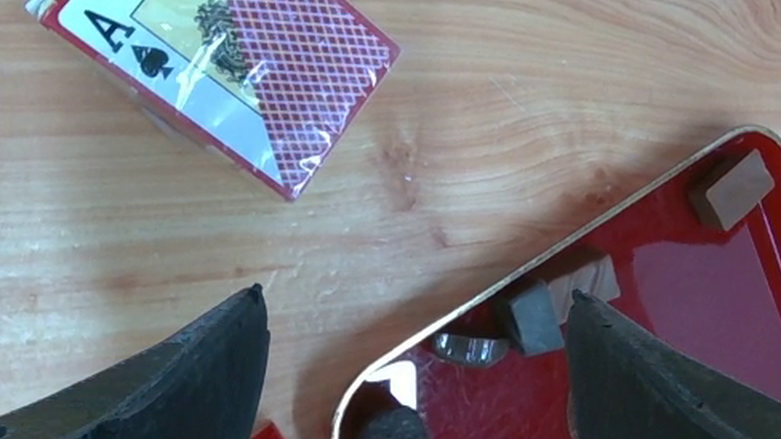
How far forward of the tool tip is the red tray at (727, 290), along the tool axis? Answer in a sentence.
The red tray at (727, 290) lies ahead of the gripper tips, along the gripper axis, by 9.8cm.

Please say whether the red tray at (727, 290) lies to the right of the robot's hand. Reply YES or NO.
YES

